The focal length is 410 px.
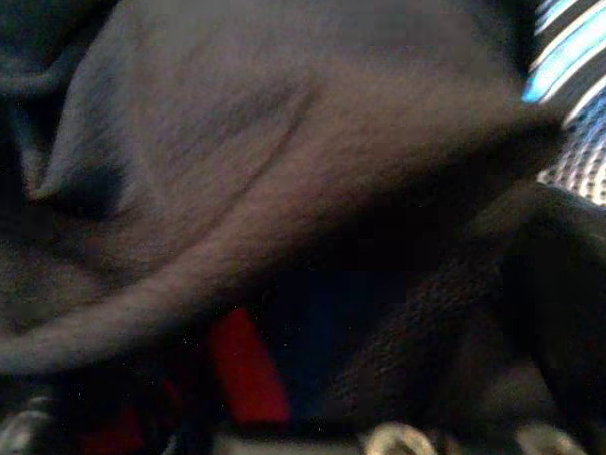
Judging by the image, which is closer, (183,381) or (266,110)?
(266,110)

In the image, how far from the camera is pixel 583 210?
0.217 ft

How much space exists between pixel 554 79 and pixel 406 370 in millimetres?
445

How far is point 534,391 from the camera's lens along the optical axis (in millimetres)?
72

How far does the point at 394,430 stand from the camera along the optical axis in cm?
5.4

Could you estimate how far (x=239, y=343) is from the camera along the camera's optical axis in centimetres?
9.2

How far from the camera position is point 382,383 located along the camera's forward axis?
72 millimetres

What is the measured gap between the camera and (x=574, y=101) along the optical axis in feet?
1.32

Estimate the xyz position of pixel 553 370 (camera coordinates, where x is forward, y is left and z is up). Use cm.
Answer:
(7.1, -4.4, -2.5)

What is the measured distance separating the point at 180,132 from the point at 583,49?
0.47m

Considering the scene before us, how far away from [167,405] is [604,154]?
18.53 inches

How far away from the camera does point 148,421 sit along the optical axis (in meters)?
0.07

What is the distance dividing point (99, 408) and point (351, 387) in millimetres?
45

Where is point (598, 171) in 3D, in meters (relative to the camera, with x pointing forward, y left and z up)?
(0.405, -0.300, 0.057)

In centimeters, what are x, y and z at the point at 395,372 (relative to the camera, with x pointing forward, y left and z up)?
(7.2, -1.6, -2.5)

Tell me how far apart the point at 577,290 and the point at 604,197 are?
432 millimetres

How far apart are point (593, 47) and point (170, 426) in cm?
48.9

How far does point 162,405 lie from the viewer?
76 millimetres

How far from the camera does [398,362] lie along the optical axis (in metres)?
0.07
